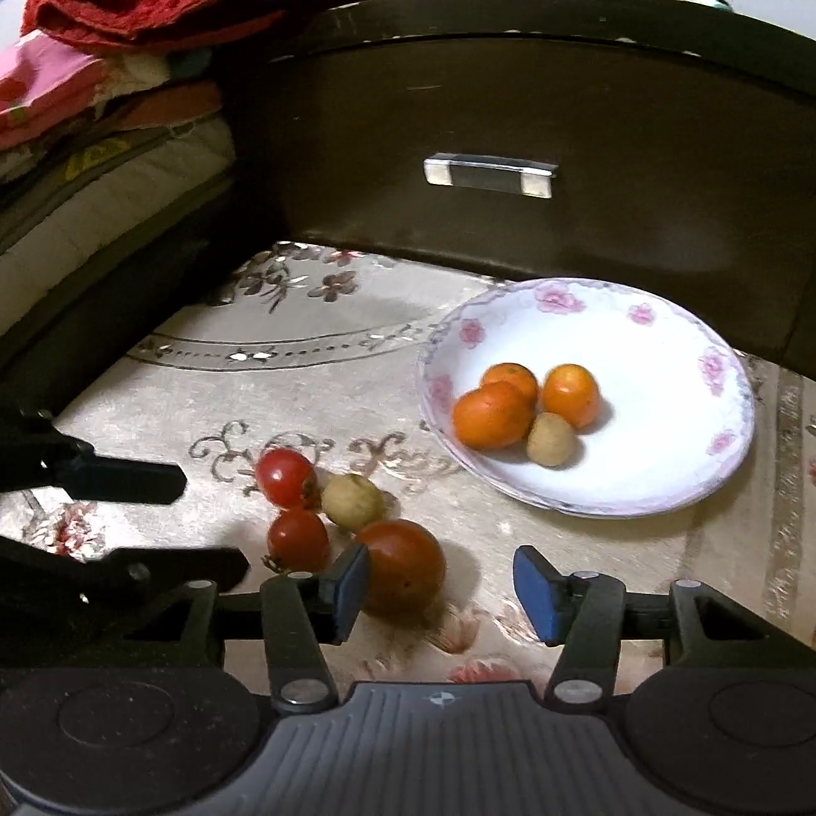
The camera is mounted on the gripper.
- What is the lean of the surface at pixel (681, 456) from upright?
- about 61 deg
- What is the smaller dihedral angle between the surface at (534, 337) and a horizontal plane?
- about 19 deg
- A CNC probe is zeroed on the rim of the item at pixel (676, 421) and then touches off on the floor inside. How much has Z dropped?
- about 0.029 m
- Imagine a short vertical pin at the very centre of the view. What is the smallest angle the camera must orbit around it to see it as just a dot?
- about 45 deg
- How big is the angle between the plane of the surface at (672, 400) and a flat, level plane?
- about 14 deg
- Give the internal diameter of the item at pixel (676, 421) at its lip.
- about 0.168 m
